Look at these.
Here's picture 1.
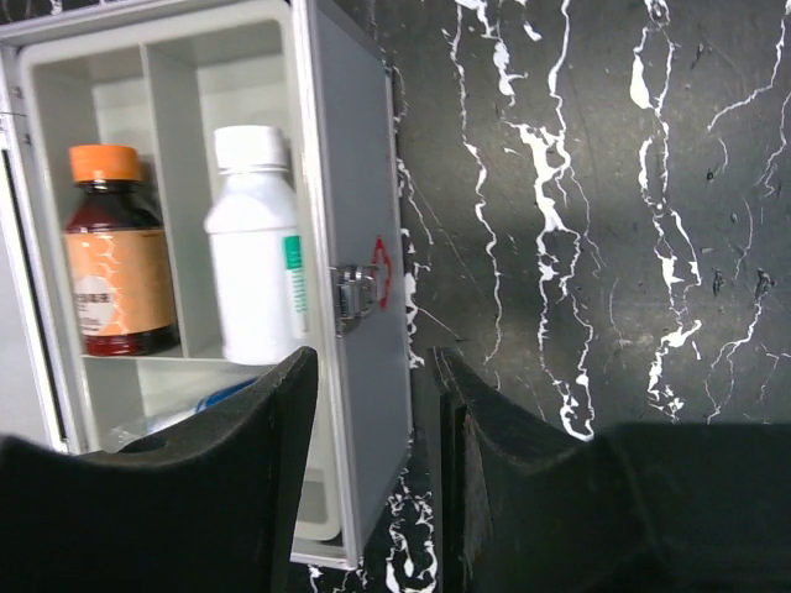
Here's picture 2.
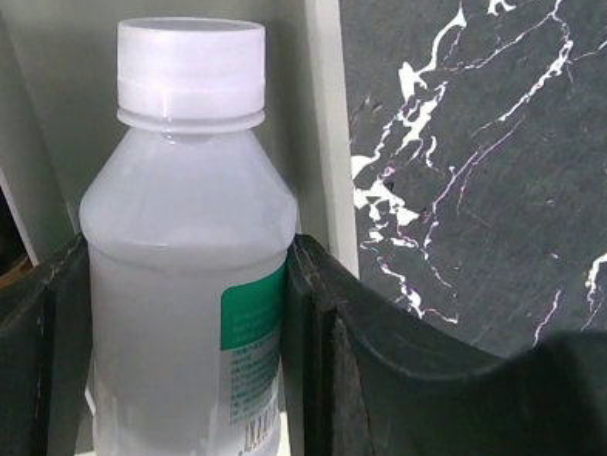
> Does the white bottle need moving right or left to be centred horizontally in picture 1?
right
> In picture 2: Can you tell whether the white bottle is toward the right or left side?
left
